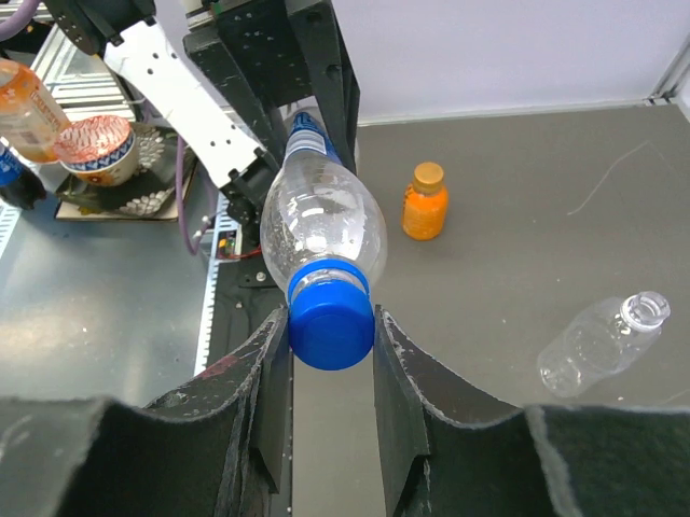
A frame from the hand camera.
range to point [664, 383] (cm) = 51.8
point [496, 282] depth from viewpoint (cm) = 60.2
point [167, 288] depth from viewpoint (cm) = 61.8
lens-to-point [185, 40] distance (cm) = 21.6
